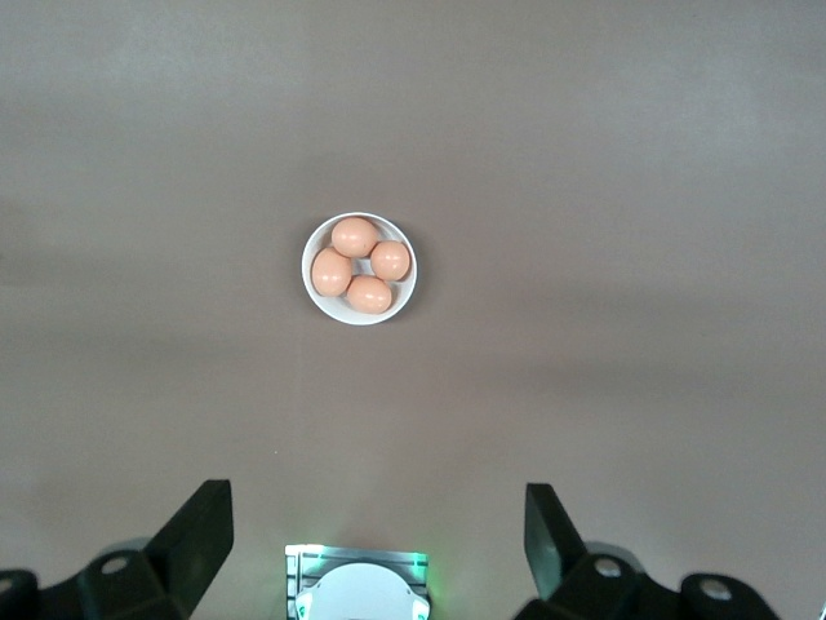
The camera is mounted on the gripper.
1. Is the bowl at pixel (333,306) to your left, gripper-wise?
Yes
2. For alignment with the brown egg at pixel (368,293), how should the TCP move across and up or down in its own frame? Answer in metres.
You'd move 0.04 m to the left and 0.04 m up.
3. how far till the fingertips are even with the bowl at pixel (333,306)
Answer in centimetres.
Approx. 38 cm.
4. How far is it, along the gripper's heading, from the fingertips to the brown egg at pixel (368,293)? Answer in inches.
15 in ahead.
